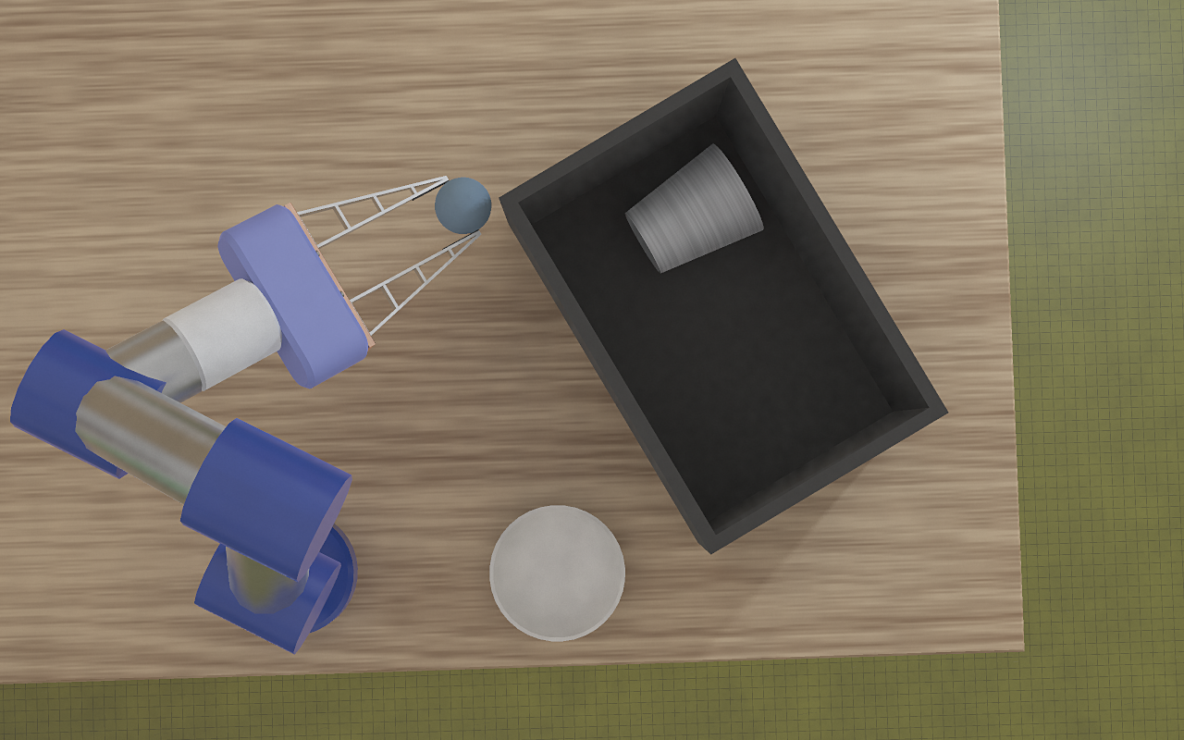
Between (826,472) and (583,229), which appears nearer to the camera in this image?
(826,472)

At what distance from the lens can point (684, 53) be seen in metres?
1.57

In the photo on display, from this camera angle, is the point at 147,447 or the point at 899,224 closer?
the point at 147,447

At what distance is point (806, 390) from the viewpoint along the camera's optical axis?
1.56 metres

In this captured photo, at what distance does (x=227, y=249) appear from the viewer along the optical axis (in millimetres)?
1376

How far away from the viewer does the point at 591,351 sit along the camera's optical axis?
1.39m

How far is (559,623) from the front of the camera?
1542 mm

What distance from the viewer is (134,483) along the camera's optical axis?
5.111ft

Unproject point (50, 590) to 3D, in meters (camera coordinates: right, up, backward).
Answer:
(-0.437, -0.178, -1.554)

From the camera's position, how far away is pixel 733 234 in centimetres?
150.6

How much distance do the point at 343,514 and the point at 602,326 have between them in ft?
0.85

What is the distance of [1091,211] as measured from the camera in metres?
2.31

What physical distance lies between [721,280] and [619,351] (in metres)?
0.10

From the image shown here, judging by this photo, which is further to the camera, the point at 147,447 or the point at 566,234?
the point at 566,234

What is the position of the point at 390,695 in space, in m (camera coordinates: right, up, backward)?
(-0.238, -0.385, -2.284)

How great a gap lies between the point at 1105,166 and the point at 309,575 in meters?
1.30

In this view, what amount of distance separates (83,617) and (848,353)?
653 mm
